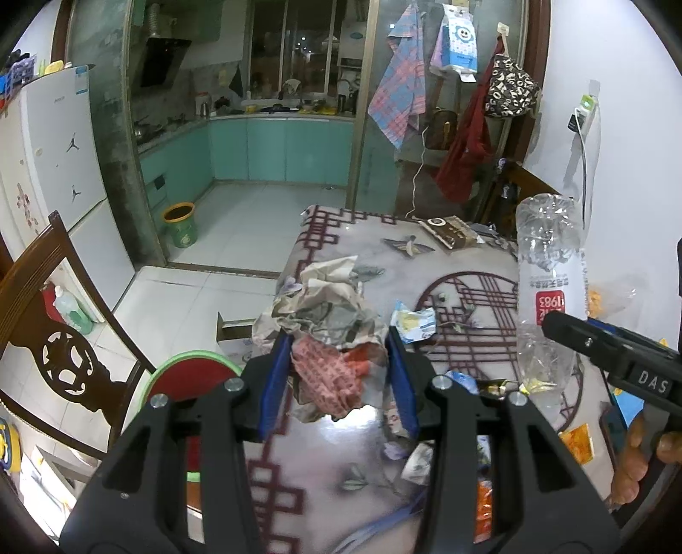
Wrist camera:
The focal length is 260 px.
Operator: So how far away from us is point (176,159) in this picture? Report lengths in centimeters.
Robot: 172.7 centimeters
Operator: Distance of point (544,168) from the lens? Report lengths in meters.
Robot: 0.785 meters
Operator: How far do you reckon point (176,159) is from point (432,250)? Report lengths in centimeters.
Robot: 210.2 centimeters
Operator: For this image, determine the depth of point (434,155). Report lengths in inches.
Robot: 40.4 inches
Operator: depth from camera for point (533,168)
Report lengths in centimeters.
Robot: 86.1 centimeters
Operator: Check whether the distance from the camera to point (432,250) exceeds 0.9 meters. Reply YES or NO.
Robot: NO
